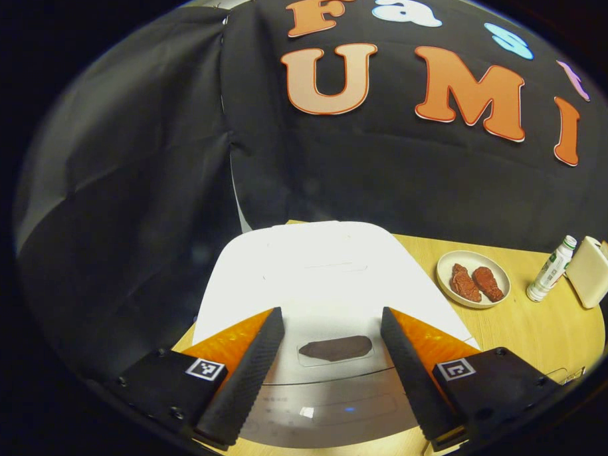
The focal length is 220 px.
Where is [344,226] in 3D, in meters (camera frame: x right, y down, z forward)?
(0.057, -0.003, 0.294)

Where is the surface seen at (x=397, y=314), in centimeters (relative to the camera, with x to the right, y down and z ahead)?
(6.5, 7.1, 13.0)

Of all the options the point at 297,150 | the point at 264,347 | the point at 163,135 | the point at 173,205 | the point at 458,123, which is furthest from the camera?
the point at 297,150

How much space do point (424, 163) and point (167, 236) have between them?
0.866 m

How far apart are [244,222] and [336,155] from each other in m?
0.555

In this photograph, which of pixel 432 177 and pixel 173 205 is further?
pixel 173 205

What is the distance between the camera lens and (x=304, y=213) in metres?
0.836

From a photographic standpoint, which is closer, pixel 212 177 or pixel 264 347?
pixel 264 347

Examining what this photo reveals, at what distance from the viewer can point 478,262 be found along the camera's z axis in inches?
16.30

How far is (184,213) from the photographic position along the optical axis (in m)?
0.664

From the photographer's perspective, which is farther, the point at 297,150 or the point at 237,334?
the point at 297,150

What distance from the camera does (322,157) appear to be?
67.5 cm

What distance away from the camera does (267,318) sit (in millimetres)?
139

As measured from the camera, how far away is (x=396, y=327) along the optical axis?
0.114 m

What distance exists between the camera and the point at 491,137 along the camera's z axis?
0.378 metres

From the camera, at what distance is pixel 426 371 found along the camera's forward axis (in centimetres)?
6.2

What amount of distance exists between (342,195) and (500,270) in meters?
0.572

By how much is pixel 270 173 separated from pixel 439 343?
818mm

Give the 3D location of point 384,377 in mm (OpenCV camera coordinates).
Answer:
(52, 121, 106)

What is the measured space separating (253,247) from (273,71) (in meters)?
0.743

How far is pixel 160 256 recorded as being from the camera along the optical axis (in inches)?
23.23

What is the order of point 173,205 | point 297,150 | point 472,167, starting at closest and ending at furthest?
1. point 472,167
2. point 173,205
3. point 297,150

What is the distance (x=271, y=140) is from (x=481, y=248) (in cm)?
84.7
